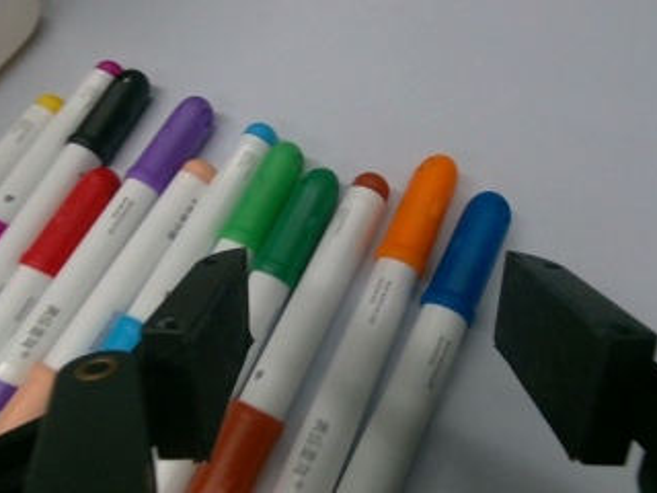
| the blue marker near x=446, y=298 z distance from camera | 138 mm |
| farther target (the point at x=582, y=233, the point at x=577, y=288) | the point at x=582, y=233 |
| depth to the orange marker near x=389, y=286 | 143 mm |
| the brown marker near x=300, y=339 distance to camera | 140 mm |
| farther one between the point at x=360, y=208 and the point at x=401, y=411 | the point at x=360, y=208 |
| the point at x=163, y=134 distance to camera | 181 mm |
